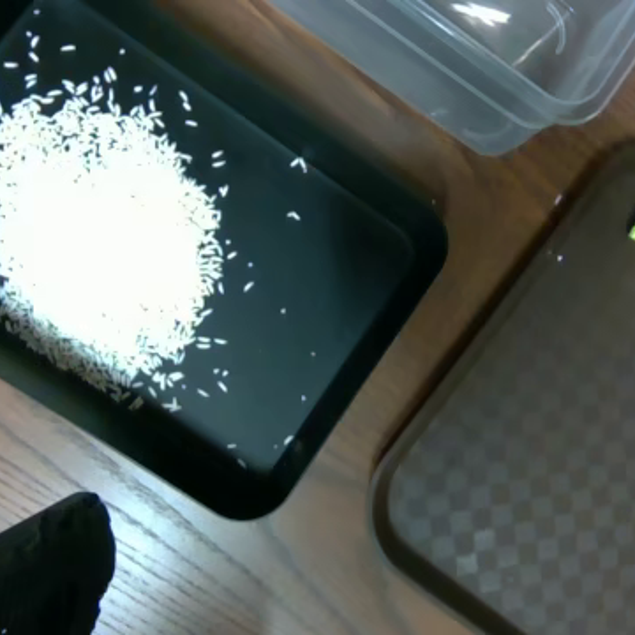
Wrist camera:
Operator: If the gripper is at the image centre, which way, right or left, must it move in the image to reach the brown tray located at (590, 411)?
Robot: Right.
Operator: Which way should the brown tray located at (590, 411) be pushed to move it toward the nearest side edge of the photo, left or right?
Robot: Right.
